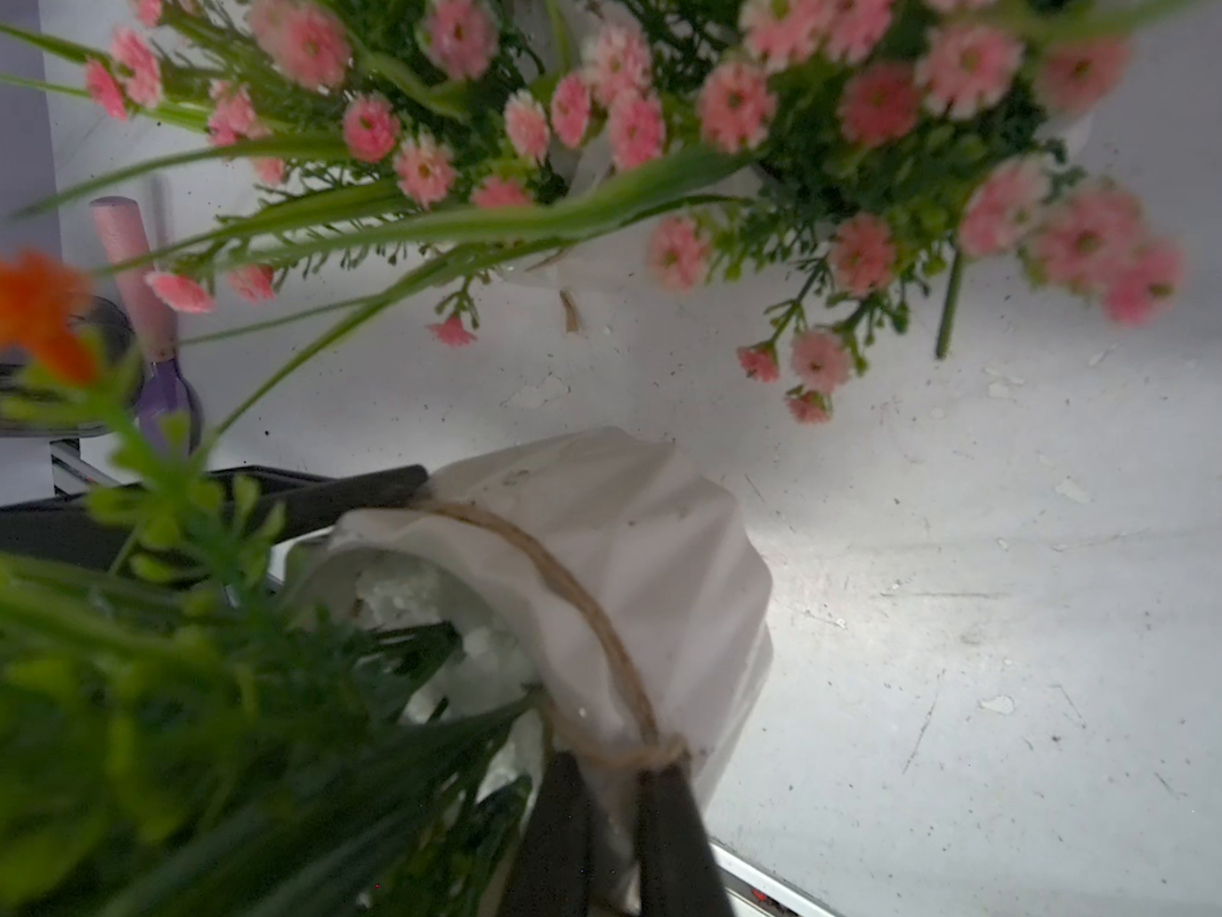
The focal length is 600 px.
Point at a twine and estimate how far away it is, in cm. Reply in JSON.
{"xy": [661, 752], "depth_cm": 8.8}
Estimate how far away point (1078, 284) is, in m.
0.071
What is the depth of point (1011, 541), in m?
0.199
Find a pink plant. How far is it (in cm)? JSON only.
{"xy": [965, 73], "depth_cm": 7.0}
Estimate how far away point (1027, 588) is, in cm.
19.8
